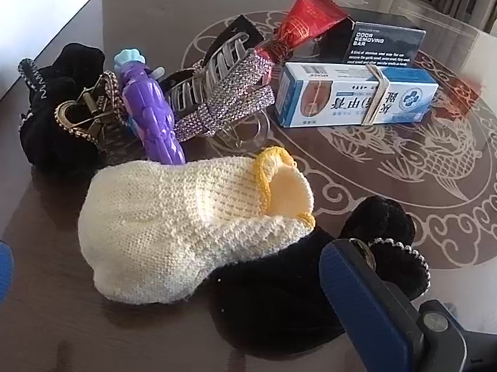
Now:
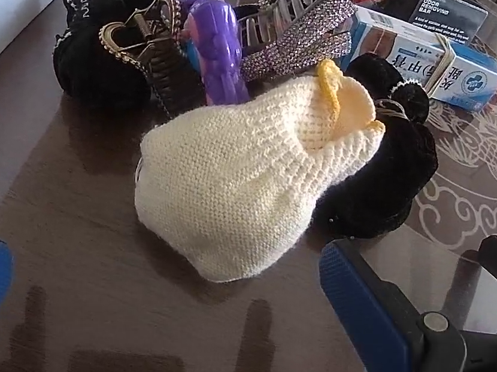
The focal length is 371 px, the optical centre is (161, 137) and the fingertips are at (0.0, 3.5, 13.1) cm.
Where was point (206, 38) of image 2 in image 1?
[137, 112]
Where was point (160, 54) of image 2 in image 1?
[109, 124]
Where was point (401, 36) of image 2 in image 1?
[336, 81]
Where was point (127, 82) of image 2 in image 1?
[82, 152]
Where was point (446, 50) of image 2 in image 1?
[380, 80]
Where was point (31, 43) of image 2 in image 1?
[1, 121]
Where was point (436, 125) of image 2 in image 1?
[377, 150]
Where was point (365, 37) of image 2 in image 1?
[304, 92]
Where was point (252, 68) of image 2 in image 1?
[188, 128]
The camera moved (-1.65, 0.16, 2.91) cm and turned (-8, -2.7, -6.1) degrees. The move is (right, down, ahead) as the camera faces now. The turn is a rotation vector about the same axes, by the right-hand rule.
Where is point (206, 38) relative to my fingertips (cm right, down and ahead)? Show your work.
Same point in image 1: (137, 112)
Lens distortion: small
Corrected for the turn = (137, 112) rotated by (8, 2.7, 6.1) degrees = (160, 58)
Parallax in x = 160 - 206 = -46 px
Pixels from centre = 160 - 161 = -1 px
Depth = (focal length * move right - pixels from centre * move ahead) / parallax = (371 * (-1.65) - (-1) * 2.91) / (-46) = (-612.15 - (-2.91)) / (-46) = -609.24 / (-46) = 13.2 cm
Right of the camera = (x - centre x) * depth / focal length = (206 - 161) * 13.2 / 371 = 1.6 cm
Down from the camera = (y - centre y) * depth / focal length = (38 - 137) * 13.2 / 371 = -3.5 cm
Offset = (right, down, depth) - fingertips = (1.6, -3.5, 13.2) - (0.0, 3.5, 13.1) = (1.6, -7.0, 0.1) cm
Is that point where the fingertips would close? no
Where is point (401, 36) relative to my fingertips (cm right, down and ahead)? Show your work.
Same point in image 1: (336, 81)
Lens distortion: too large to triangulate
Depth ≈ 17.6 cm
Right of the camera ≈ 13.9 cm
Down from the camera ≈ -5.9 cm
Offset = (right, down, depth) - fingertips = (13.9, -5.9, 17.6) - (0.0, 3.5, 13.1) = (13.9, -9.4, 4.5) cm
Is that point where the fingertips would close? no
